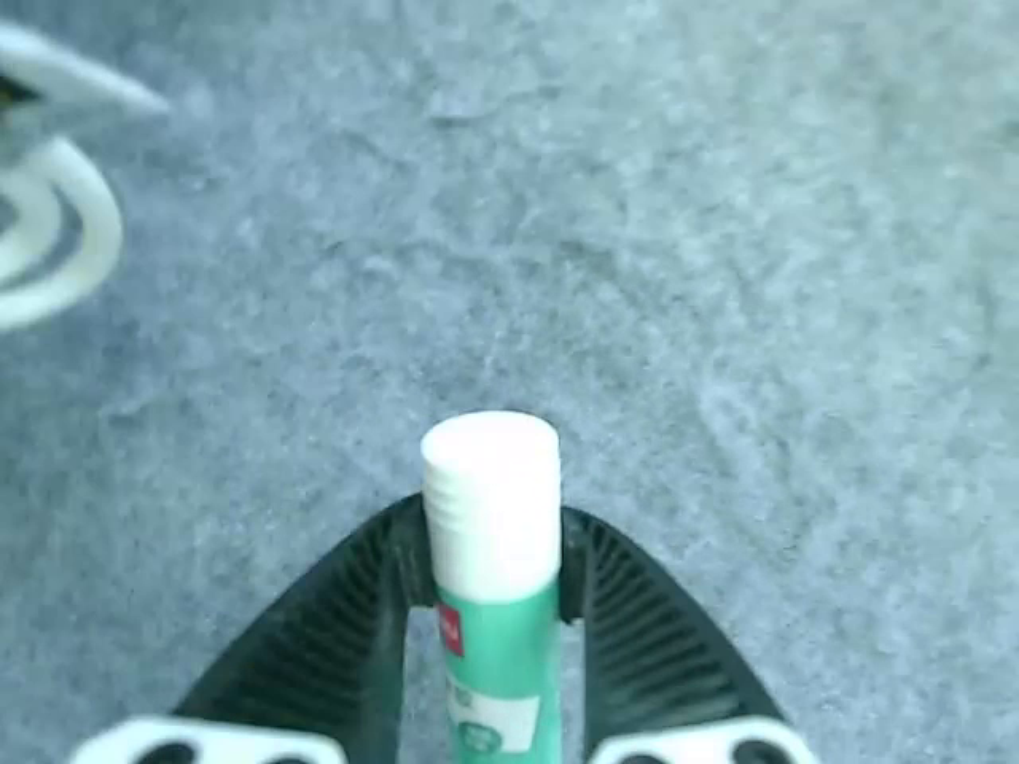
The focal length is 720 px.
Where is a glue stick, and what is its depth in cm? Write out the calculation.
Position in the image: (494, 510)
Edge pixels: (437, 588), (557, 586)
Size in the image = √((557 − 437)² + (588 − 586)²) = 120 px
Physical size ≈ 1.9 cm
Distance = focal length × physical size / size in the image = 720 × 1.9 / 120 = 11.4 cm
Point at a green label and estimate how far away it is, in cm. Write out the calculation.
Position in the image: (500, 643)
Edge pixels: (448, 675), (557, 673)
Size in the image = √((557 − 448)² + (675 − 673)²) = 109 px
Physical size ≈ 1.9 cm
Distance = focal length × physical size / size in the image = 720 × 1.9 / 109 = 12.6 cm
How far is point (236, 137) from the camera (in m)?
0.16
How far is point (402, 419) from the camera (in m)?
0.17
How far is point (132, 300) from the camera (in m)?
0.17
